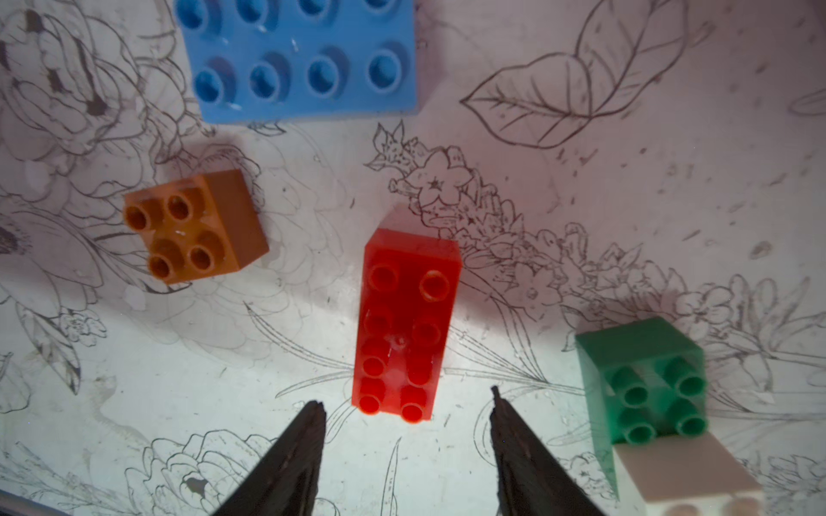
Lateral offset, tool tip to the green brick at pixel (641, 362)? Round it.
right: 8 cm
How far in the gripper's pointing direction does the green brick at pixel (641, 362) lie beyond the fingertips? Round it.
approximately 1 cm
